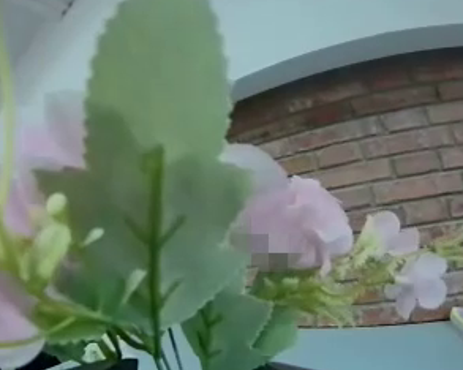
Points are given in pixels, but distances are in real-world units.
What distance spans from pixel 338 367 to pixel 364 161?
47.8 cm

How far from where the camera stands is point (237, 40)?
26.08 inches

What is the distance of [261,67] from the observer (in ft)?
2.013

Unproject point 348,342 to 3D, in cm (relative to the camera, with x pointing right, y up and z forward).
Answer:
(27.0, -32.4, 42.9)

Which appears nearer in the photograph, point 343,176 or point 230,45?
point 343,176

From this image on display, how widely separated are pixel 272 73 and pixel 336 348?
0.666 metres

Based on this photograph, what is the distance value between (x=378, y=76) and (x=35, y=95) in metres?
1.855

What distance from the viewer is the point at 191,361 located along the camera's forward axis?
40.7cm

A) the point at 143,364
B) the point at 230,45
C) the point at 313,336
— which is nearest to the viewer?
the point at 143,364

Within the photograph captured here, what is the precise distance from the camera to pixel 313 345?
1.445 feet

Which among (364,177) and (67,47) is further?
(67,47)

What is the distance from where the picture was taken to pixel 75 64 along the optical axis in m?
1.104

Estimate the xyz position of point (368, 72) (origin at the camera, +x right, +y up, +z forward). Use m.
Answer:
(0.377, 0.323, 0.630)

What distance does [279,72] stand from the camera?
0.628 metres

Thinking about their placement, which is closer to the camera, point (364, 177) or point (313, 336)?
point (313, 336)

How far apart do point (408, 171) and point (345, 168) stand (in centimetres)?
15.7

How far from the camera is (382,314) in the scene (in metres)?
0.490

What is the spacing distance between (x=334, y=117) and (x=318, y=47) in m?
0.183

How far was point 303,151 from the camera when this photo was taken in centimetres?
66.7

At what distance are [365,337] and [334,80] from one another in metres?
0.663

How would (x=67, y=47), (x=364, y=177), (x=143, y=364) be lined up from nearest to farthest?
(x=143, y=364) < (x=364, y=177) < (x=67, y=47)

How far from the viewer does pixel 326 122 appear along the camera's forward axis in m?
0.657

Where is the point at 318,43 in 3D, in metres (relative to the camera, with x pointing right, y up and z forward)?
(0.211, 0.346, 0.562)
